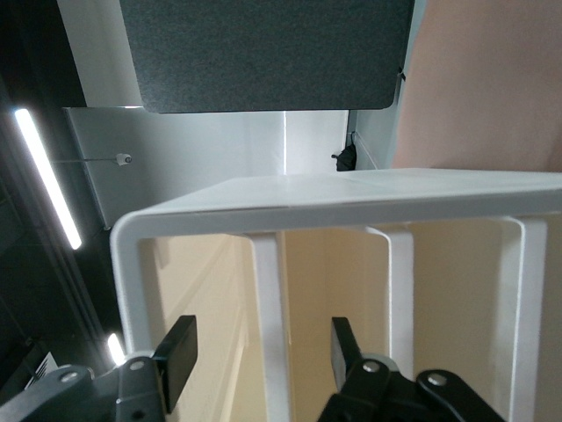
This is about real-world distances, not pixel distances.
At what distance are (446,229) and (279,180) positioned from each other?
23.0 centimetres

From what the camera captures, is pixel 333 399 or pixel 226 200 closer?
pixel 333 399

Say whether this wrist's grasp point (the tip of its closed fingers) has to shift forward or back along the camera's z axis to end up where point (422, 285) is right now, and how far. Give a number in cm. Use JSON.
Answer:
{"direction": "forward", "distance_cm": 2.2}

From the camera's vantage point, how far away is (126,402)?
88 millimetres

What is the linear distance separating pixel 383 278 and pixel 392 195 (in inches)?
1.78

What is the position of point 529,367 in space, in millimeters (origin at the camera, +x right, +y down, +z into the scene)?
(132, 81, 180)

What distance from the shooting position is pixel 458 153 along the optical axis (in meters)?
0.407

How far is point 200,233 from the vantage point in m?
0.158

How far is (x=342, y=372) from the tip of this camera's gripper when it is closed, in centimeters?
5.2

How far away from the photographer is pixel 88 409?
0.101 metres

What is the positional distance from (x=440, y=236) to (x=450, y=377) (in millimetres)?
94

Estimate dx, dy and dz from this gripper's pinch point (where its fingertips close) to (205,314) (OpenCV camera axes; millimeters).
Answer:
(-52, 17, 106)

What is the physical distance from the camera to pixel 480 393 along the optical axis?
0.204 metres

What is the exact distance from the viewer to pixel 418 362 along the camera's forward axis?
0.627 ft

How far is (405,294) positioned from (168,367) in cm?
11.5

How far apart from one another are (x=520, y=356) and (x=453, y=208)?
0.311 ft

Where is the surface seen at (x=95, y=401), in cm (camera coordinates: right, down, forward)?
(-5.7, 5.7, 10.3)

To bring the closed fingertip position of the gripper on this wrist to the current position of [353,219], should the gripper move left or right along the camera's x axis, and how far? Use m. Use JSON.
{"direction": "right", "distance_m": 0.043}

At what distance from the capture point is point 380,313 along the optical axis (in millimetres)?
191

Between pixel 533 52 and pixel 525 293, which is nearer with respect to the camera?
pixel 525 293

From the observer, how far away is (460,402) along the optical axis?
94 millimetres

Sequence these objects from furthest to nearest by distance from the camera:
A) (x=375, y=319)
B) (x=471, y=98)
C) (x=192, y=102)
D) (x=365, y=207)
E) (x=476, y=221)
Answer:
(x=192, y=102) > (x=471, y=98) > (x=375, y=319) > (x=476, y=221) > (x=365, y=207)

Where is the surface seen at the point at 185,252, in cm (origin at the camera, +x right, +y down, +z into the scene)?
(-6.5, 2.5, 22.5)

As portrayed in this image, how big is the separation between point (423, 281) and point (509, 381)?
0.241 ft

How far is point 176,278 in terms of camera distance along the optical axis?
8.17 inches

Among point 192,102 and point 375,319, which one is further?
point 192,102

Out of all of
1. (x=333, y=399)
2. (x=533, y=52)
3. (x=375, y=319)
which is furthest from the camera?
(x=533, y=52)
